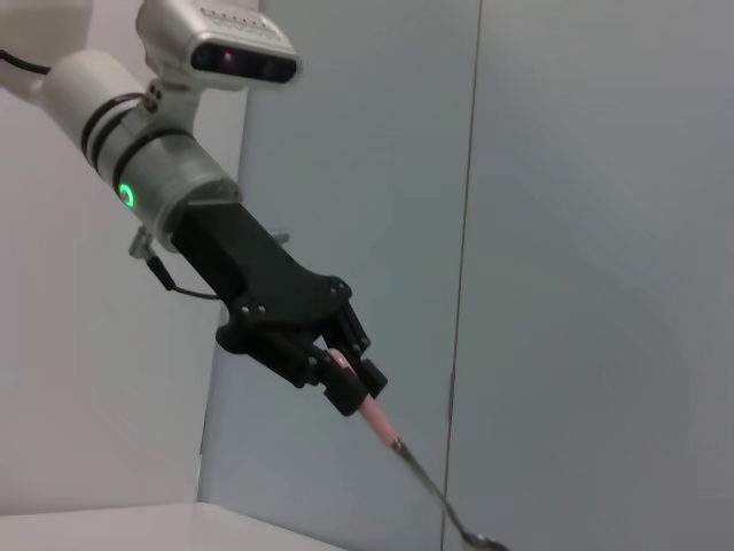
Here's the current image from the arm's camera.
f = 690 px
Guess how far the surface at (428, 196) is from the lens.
0.798 m
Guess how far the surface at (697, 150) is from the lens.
0.619 m
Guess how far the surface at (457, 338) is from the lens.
0.736 m
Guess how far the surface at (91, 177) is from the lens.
0.836 m
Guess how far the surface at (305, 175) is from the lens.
0.937 m
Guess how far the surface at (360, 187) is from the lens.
0.868 m
